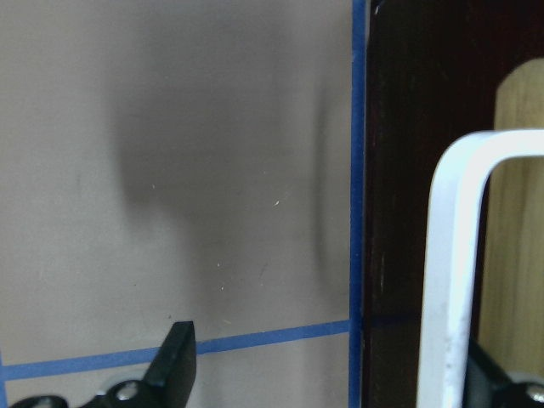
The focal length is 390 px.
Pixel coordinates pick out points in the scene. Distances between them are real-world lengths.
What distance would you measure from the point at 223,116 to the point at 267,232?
0.267 feet

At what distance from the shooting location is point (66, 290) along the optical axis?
23.9 cm

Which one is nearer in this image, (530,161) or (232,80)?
(530,161)

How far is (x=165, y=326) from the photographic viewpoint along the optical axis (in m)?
0.258

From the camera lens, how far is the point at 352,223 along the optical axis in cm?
28.2

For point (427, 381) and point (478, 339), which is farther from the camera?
point (478, 339)

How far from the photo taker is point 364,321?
0.962 ft

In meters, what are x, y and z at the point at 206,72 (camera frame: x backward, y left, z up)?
(-0.243, 0.042, 0.082)

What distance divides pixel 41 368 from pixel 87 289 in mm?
56

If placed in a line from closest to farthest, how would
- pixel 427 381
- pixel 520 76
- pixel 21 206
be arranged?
pixel 427 381 < pixel 520 76 < pixel 21 206

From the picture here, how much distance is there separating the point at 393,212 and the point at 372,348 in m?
0.104

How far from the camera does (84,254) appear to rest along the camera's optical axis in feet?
0.785

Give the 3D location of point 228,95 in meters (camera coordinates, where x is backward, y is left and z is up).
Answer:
(-0.248, 0.029, 0.069)

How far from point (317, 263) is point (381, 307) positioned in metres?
0.058

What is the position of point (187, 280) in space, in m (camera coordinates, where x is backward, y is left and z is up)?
(-0.258, 0.057, -0.049)

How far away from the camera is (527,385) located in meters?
0.103

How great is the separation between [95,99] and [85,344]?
0.150 metres

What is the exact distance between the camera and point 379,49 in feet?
0.849

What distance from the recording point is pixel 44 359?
241 millimetres

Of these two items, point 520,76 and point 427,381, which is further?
point 520,76

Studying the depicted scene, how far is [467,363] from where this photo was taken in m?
0.122

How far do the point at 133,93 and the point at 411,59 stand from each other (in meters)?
0.177

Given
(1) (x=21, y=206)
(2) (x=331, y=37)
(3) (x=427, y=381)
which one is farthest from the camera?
(2) (x=331, y=37)
